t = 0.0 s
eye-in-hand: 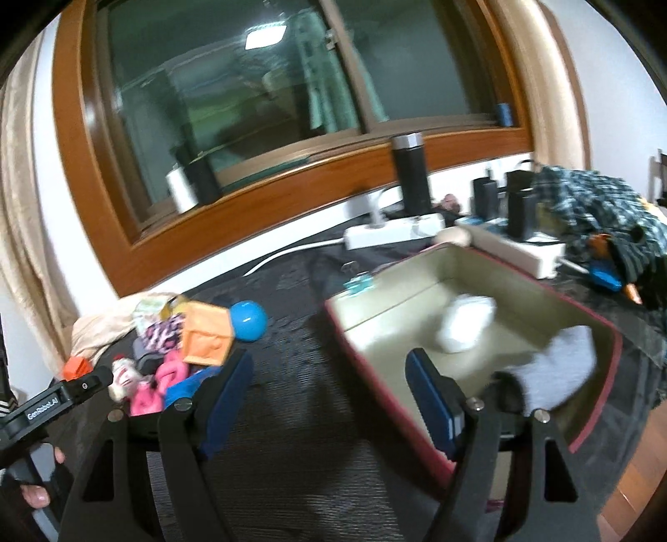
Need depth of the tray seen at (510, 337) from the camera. 20.8 cm
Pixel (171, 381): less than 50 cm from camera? yes
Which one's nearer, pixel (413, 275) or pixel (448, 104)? pixel (413, 275)
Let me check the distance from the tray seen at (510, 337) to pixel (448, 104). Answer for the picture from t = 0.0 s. 98.2 cm
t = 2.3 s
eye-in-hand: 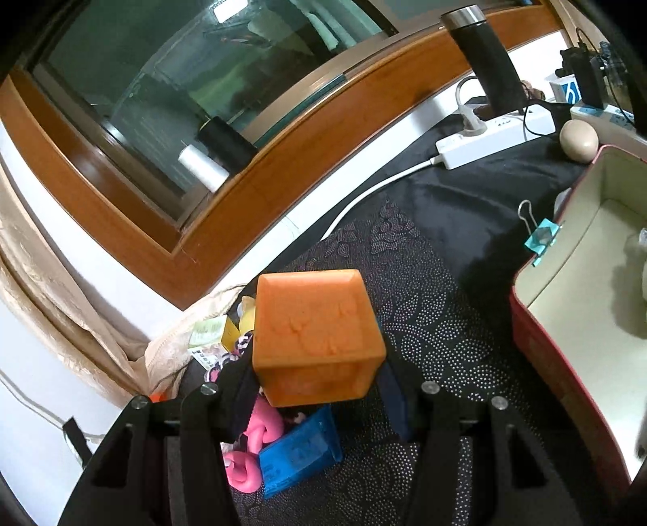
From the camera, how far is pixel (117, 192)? 38.3 cm
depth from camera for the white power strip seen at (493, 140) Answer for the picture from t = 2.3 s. 21.9 cm
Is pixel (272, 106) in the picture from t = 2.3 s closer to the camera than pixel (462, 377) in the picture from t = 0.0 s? no
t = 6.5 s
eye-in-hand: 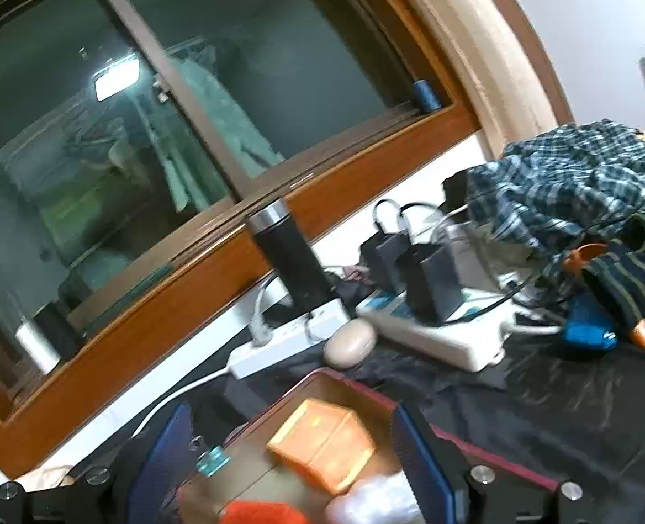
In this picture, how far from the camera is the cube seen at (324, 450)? 21.4 cm
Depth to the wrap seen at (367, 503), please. 16.9 cm
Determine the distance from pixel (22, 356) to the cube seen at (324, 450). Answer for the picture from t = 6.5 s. 74.3 cm
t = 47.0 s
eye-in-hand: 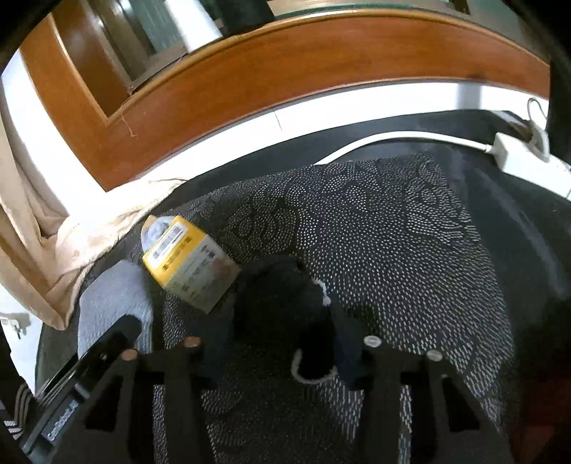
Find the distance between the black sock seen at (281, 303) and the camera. 10.2 cm
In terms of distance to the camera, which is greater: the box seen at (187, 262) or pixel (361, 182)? pixel (361, 182)
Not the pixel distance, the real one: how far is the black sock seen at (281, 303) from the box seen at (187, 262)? 6.6 cm
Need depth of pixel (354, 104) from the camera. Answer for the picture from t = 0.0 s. 62.6 cm
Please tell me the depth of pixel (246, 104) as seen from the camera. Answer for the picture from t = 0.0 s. 66.7 cm
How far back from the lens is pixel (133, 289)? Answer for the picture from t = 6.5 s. 60.6 cm
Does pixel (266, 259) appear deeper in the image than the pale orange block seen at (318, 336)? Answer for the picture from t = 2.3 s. yes
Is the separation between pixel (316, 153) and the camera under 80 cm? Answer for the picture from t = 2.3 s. yes
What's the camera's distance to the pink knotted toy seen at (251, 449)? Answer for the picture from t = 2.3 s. 18.7 cm
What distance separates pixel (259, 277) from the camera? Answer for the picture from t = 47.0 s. 10.9 cm
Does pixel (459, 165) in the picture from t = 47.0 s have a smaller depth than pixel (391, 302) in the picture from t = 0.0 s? yes
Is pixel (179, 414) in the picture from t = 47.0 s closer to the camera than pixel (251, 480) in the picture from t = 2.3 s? yes
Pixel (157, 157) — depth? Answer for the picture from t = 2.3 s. 49.9 cm
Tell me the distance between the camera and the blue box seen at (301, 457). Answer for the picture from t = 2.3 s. 15.2 cm
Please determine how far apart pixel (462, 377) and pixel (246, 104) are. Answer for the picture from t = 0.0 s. 91.7 cm
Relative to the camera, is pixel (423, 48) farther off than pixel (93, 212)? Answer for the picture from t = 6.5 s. yes
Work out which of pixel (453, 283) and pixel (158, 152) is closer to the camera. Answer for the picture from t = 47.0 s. pixel (453, 283)
